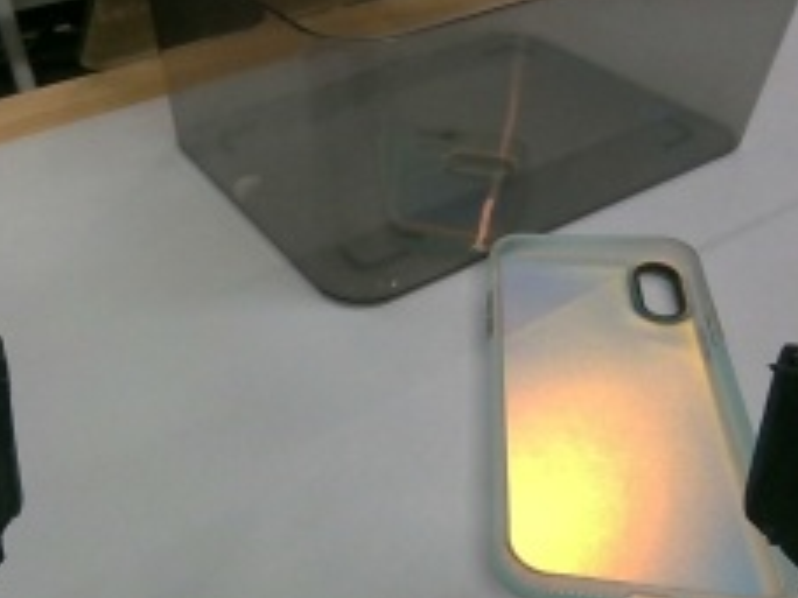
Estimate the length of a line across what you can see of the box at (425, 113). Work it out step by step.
True size ~ 25.4 cm
Opposite edges: (173, 113), (750, 113)
Size in pixels = 750 - 173 = 577 px
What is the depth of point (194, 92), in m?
0.319
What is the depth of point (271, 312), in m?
0.279
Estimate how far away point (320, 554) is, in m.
0.206
